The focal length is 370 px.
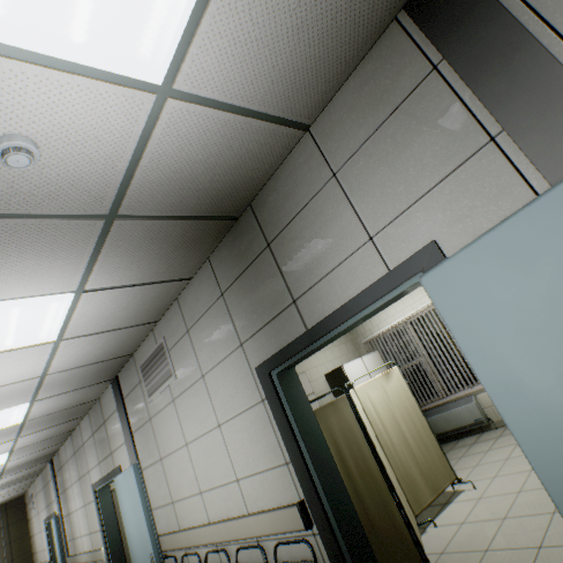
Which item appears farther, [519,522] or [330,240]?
[519,522]

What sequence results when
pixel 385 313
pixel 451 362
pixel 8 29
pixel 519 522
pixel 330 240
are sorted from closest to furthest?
1. pixel 8 29
2. pixel 330 240
3. pixel 519 522
4. pixel 451 362
5. pixel 385 313

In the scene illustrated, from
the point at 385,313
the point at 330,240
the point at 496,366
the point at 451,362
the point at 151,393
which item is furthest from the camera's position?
the point at 385,313

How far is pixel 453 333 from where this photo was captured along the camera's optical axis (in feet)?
5.66

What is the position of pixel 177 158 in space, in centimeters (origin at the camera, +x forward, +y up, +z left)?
(216, 73, 61)

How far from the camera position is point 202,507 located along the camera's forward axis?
4120 mm

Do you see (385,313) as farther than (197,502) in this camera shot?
Yes

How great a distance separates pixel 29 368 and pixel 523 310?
14.9ft

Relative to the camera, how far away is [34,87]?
4.93ft

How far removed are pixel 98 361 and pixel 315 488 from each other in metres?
3.35

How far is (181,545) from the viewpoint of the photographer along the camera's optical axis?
449 cm

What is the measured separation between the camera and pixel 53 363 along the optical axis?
170 inches

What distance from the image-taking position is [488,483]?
4.62 m

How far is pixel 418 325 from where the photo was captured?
7614 millimetres

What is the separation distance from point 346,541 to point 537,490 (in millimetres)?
2595

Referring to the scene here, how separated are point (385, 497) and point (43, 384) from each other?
4.07 m

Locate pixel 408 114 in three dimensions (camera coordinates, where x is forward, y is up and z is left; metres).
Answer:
(1.84, 0.89, -0.68)

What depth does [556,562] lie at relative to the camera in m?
2.79

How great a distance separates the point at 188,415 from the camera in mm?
4161

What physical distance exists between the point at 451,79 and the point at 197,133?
4.46 feet

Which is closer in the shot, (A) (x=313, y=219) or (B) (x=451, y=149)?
(B) (x=451, y=149)

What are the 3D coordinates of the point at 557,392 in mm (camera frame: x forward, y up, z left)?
(1417, -434, -1091)

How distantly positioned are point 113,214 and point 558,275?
2.43 meters
